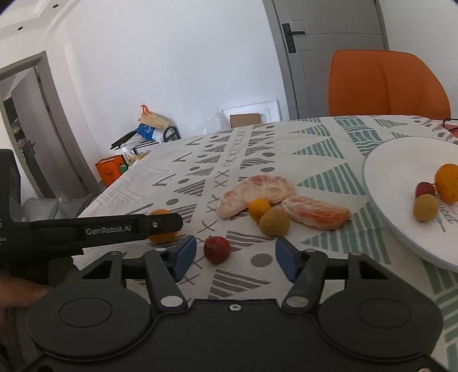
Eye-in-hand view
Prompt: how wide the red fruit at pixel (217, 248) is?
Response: approx. 2.4 centimetres

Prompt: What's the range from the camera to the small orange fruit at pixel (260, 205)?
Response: approx. 20.6 centimetres

